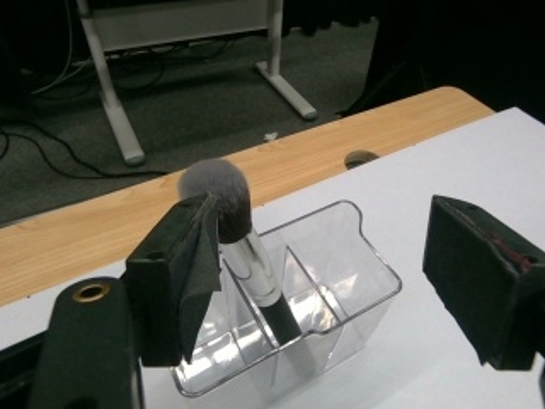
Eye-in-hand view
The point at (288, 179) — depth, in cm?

Approximately 40.8 cm.

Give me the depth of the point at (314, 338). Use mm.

Approximately 178 mm.

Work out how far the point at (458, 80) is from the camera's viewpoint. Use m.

Approximately 1.092 m.

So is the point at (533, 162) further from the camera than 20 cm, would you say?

Yes.

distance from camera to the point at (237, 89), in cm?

Approximately 173.7 cm.

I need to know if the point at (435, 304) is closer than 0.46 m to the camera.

Yes.

